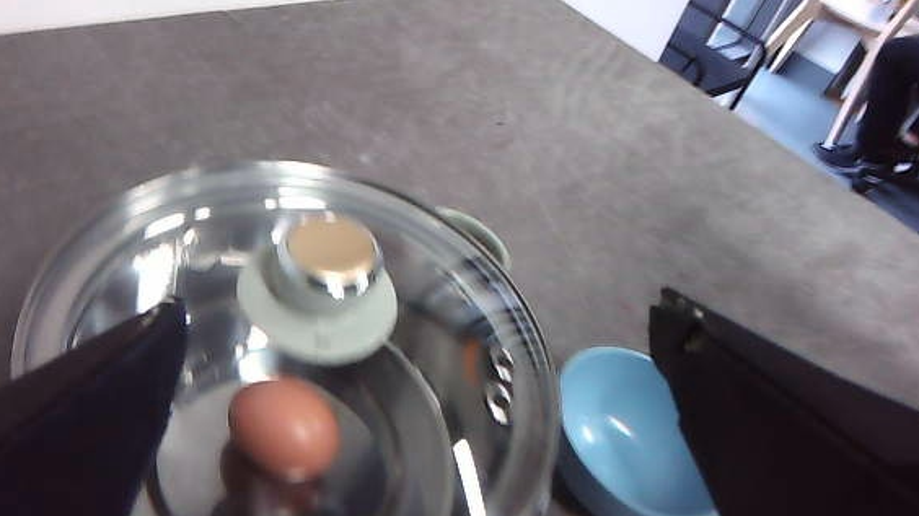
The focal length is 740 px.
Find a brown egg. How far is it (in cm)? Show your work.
Pixel: (284, 427)
Edge pixels: (246, 388), (327, 468)
Size in pixels = √((327 − 246)² + (468 − 388)²) = 114 px
Physical size ≈ 5.7 cm
Depth = focal length × physical size ÷ size in pixels = 740 × 5.7 ÷ 114 = 37.0 cm
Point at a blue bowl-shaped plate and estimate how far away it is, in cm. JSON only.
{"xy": [628, 466], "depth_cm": 48.3}
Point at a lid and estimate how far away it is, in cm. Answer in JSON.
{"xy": [308, 272], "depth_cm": 30.1}
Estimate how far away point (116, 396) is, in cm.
10.5
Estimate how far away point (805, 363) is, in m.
0.102
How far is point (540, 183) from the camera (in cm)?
73.6
